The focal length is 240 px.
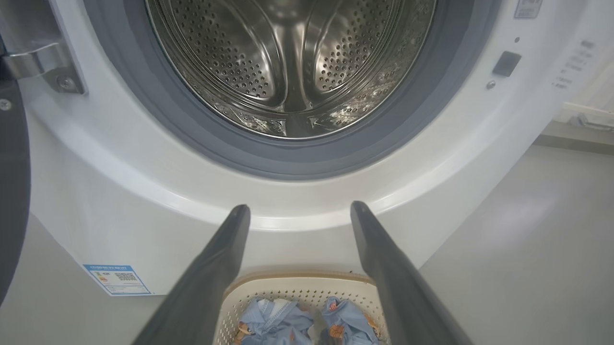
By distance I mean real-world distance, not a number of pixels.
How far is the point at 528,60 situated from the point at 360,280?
34.8cm

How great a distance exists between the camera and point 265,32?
464 mm

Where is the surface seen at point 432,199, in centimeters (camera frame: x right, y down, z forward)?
(17.5, 4.4, 32.2)

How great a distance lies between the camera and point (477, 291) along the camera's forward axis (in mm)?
528

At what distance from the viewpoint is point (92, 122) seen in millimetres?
207

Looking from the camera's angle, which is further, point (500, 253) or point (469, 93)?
point (500, 253)

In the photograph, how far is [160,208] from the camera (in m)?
0.265

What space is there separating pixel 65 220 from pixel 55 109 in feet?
0.484

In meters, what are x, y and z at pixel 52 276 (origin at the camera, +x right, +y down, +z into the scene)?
(-0.460, 0.201, 0.406)

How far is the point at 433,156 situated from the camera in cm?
29.2

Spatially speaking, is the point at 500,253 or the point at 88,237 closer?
the point at 88,237

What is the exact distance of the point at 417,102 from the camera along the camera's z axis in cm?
25.1

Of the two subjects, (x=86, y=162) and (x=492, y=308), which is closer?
(x=86, y=162)

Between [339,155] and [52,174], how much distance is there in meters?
0.294

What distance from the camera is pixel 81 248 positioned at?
0.301m

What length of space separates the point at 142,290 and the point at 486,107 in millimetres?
565

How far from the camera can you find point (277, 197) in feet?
1.006
